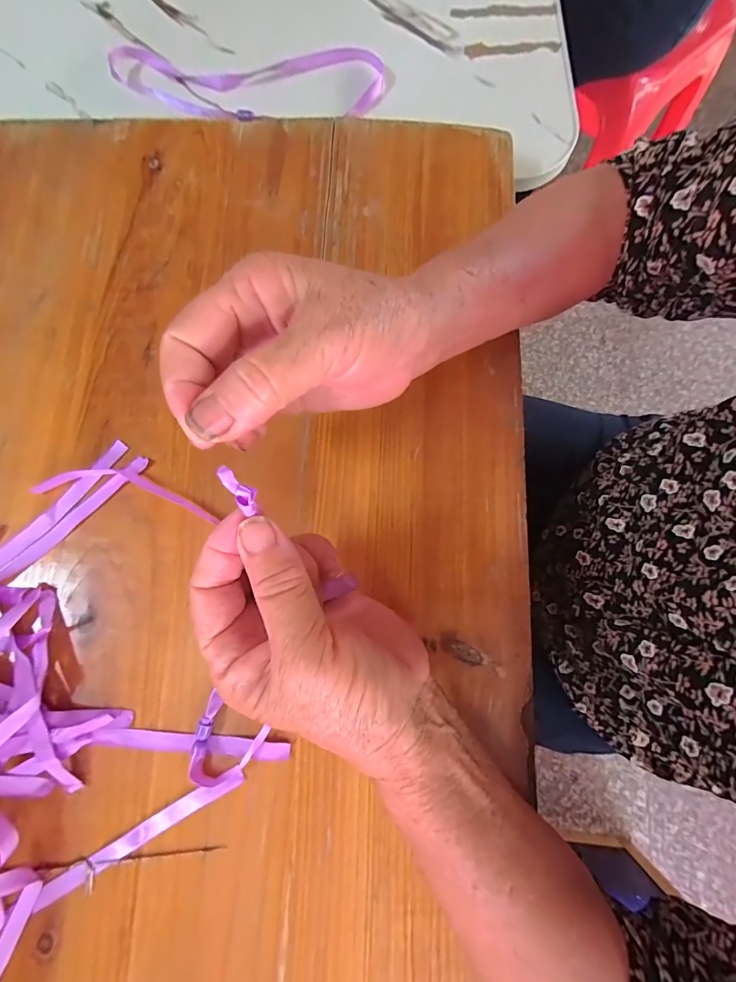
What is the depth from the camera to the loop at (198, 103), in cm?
37.4
